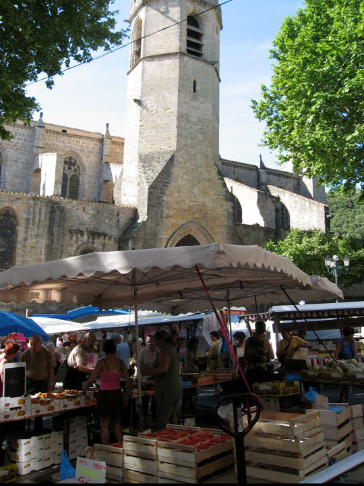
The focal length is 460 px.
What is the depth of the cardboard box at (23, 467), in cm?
502.0
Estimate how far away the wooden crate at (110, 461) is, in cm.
445.3
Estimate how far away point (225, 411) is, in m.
5.660
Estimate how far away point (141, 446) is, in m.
4.332
